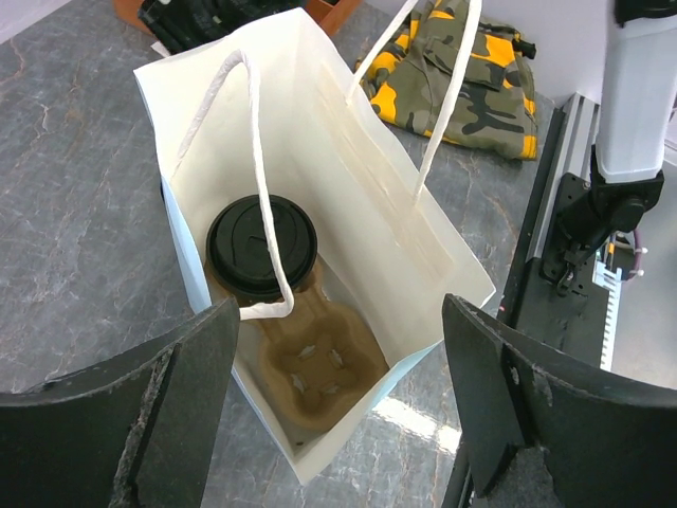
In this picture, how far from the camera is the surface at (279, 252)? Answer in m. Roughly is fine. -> Approximately 0.32 m
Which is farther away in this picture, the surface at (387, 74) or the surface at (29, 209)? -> The surface at (387, 74)
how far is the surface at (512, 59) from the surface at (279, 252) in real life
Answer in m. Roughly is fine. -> Approximately 0.56 m
